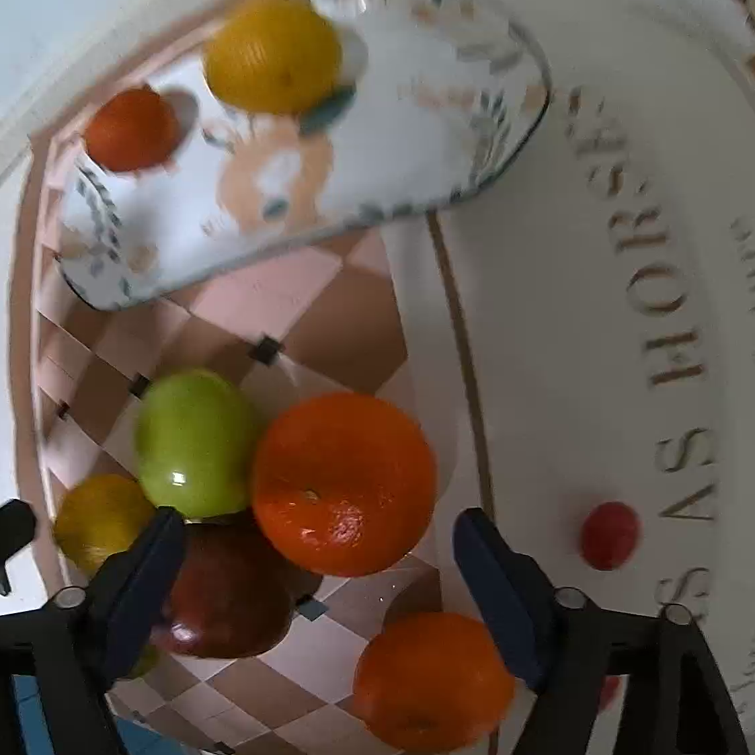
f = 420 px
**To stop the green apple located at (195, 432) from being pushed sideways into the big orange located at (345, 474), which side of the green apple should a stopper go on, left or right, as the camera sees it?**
right

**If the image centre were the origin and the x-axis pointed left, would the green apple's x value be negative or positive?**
positive

